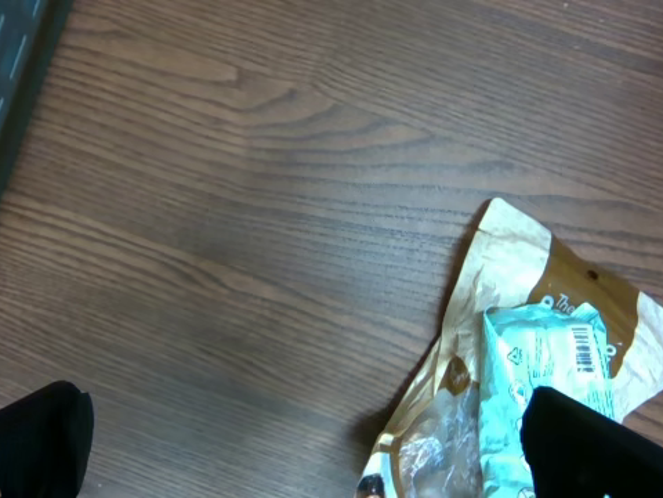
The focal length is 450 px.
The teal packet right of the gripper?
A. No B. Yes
B
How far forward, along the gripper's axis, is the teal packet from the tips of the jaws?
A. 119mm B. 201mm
A
